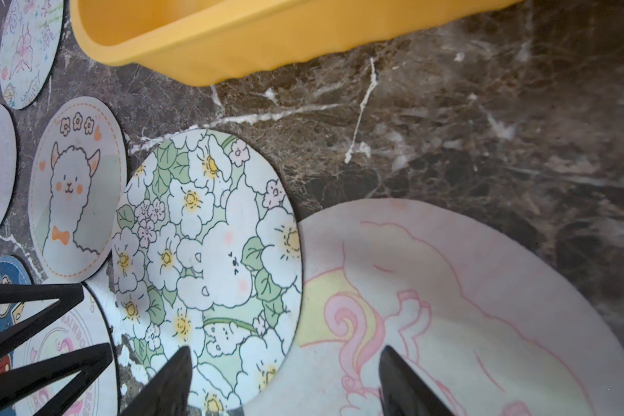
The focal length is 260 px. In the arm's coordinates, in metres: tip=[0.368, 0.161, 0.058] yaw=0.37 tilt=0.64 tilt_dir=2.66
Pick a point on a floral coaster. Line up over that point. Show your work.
Floral coaster: pixel (207, 246)
Where the gripper would land: (334, 287)
Error right in the picture ~ -0.092 m
Error up in the picture ~ 0.012 m
Picture right, in the arm's axes = (cos(yaw), sin(yaw)) = (cos(0.37), sin(0.37)) = (0.932, 0.362)
Picture up, in the arm's axes = (-sin(yaw), cos(yaw)) = (-0.362, 0.932)
Move = error right * picture right + error up * picture up = -0.092 * (0.932, 0.362) + 0.012 * (-0.362, 0.932) = (-0.090, -0.022) m
Goal = tip + move = (0.368, 0.161) + (-0.090, -0.022) = (0.278, 0.139) m
Distance to move = sqrt((-0.090)**2 + (-0.022)**2) = 0.093 m
Lined up before the move (within 0.02 m)? 0.093 >= 0.02, so no
